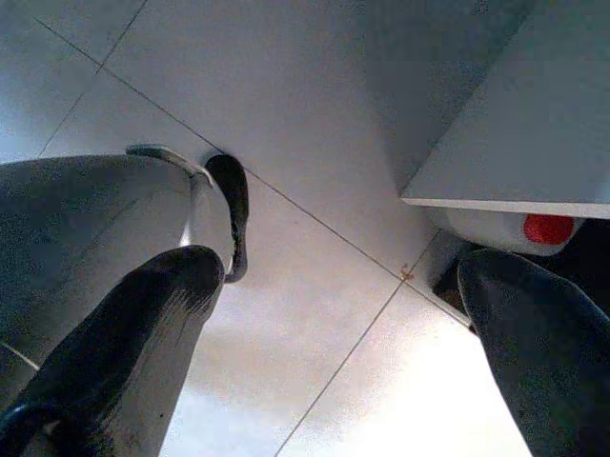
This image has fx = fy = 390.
Identify whichever of the spot at pixel (72, 28) and the spot at pixel (436, 413) lies farther from the camera.
=> spot at pixel (436, 413)
Which is the closer of the two, the spot at pixel (551, 406) or the spot at pixel (269, 129)?
=> spot at pixel (551, 406)
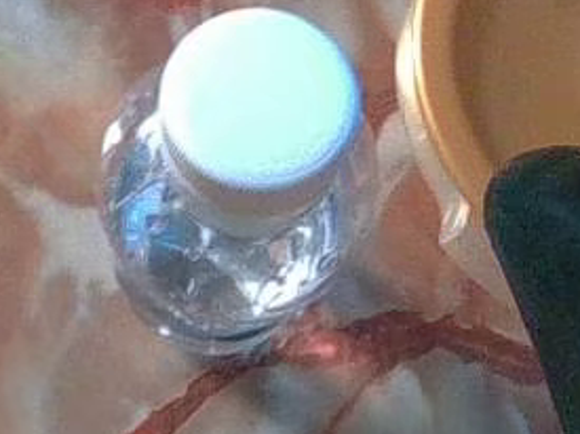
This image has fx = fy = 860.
Identify whichever of the spot at pixel (387, 15) and the spot at pixel (517, 175) lies farther from the camera.
=> spot at pixel (387, 15)
